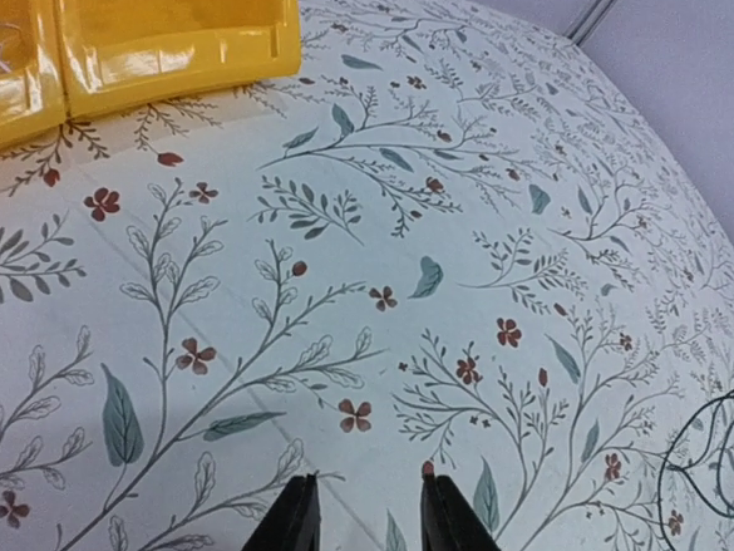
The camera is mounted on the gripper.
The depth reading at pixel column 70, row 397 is 4.6 inches.
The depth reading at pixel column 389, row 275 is 7.6 inches.
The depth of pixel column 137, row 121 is 7.3 inches.
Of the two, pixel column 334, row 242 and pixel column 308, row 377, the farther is pixel column 334, row 242.
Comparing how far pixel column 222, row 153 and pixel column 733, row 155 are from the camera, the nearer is pixel column 222, row 153.
